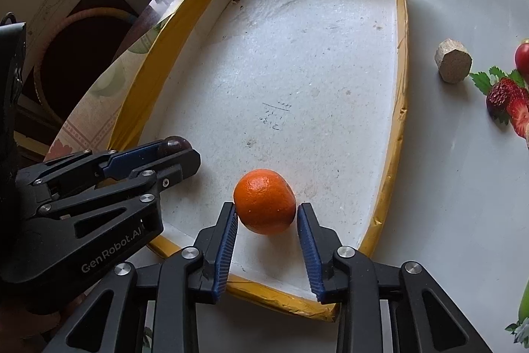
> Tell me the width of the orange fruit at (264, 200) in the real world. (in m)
about 0.030 m
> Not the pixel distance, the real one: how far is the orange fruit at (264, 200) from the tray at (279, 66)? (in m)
about 0.114 m
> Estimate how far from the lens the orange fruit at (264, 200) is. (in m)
about 0.105 m
